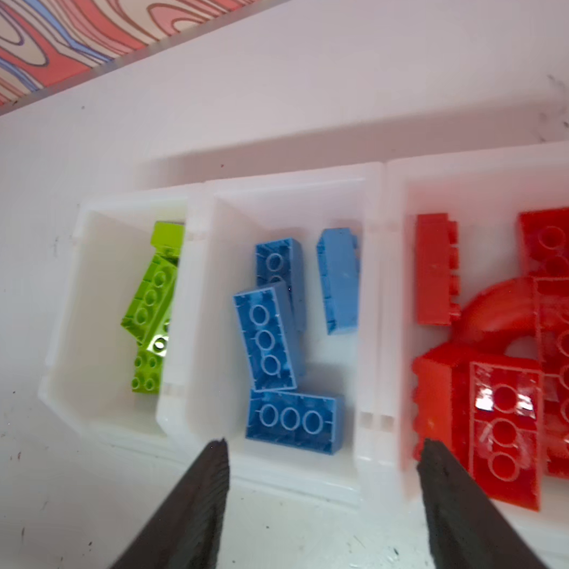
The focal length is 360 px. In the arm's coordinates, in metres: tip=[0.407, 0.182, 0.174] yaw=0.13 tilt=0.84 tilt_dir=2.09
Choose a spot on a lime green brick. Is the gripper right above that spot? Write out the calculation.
Lime green brick: at (147, 360)
Spot straight below the gripper: (383, 421)
Offset right in the picture ~ -0.215 m
Offset up in the picture ~ 0.030 m
Picture right, in the arm's axes = (cos(yaw), sin(yaw)) = (cos(0.13), sin(0.13)) = (0.992, 0.130)
Picture up, in the arm's axes = (-sin(yaw), cos(yaw)) = (-0.130, 0.992)
Move = offset right * picture right + offset up * picture up = -0.215 * (0.992, 0.130) + 0.030 * (-0.130, 0.992) = (-0.217, 0.002) m
New position = tip + move = (0.407, 0.182) + (-0.217, 0.002) = (0.190, 0.184) m
Length of the move = sqrt((-0.217)**2 + 0.002**2) = 0.217 m
Lined up (within 0.02 m)? 0.217 >= 0.02, so no
